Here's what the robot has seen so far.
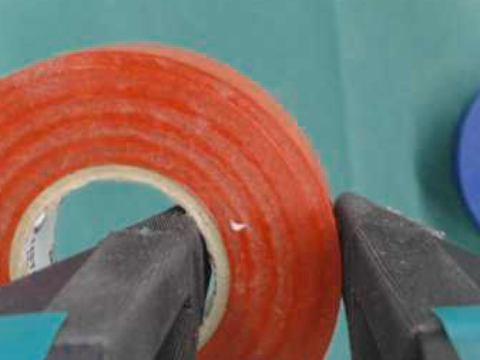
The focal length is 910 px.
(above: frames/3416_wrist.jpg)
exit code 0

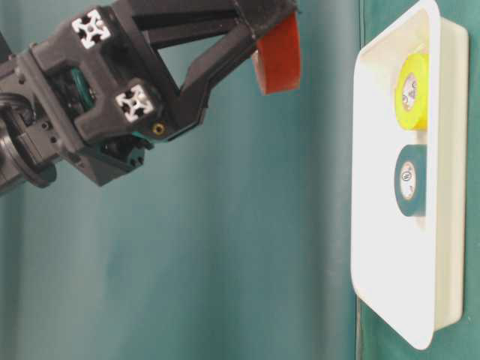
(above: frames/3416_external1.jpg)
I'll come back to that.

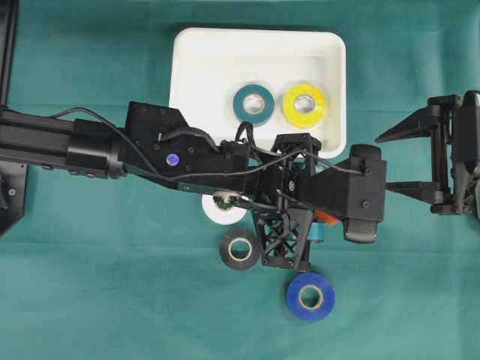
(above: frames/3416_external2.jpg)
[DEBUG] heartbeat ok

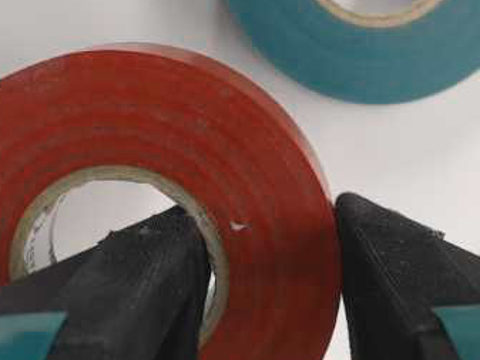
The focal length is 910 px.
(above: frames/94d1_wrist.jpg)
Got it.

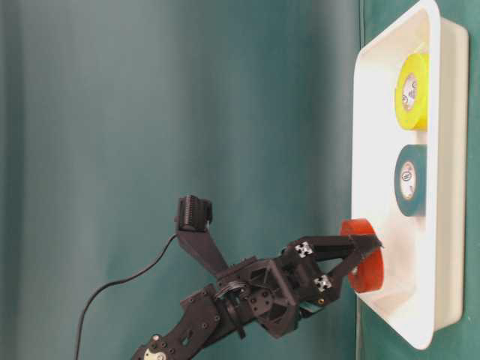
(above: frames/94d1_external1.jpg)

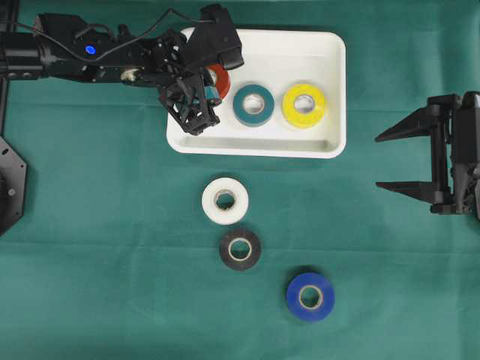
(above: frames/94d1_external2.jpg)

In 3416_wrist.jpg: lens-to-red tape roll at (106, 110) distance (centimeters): 14
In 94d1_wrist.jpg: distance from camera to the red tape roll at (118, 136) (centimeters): 13
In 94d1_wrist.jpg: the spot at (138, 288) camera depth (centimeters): 10
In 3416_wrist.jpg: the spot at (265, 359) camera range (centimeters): 15
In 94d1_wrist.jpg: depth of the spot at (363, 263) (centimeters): 12
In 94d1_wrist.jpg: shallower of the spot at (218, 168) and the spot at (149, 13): spot at (218, 168)
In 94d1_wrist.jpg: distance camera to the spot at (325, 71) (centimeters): 20
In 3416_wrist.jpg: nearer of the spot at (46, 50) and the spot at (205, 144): spot at (205, 144)
